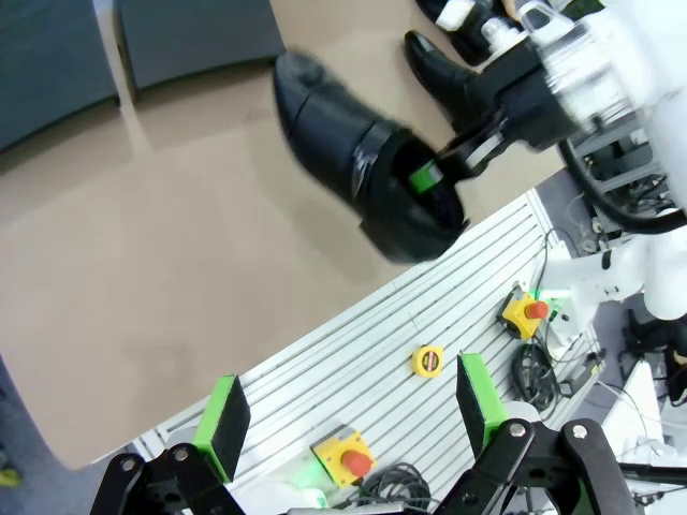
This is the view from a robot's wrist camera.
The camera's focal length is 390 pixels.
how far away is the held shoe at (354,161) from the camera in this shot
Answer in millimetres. 356 millimetres, roughly.
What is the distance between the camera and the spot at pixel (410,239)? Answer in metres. It's 0.367 metres away.
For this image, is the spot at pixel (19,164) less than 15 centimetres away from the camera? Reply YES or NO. NO.
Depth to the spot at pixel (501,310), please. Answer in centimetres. About 82.3 centimetres.
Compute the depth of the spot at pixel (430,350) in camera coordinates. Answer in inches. Around 27.8 inches.
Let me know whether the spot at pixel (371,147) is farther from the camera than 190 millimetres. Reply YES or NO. YES.
